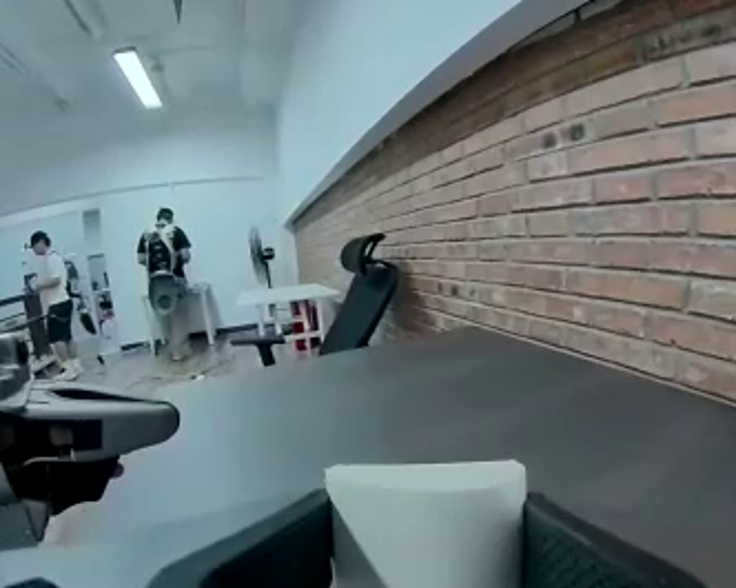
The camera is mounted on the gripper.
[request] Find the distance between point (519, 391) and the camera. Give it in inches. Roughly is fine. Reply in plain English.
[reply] Its depth is about 18 inches.
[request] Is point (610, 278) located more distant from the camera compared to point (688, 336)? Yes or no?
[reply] Yes.
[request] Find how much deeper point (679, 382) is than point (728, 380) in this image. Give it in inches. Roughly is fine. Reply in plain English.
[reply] 3 inches farther.
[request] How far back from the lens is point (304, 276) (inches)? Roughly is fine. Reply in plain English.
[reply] It's about 160 inches away.
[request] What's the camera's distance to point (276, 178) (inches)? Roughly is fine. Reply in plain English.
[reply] Approximately 182 inches.
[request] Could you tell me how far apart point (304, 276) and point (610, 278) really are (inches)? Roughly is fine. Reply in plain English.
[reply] My estimate is 148 inches.
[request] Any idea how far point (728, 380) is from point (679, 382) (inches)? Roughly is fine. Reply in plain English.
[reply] Approximately 3 inches.
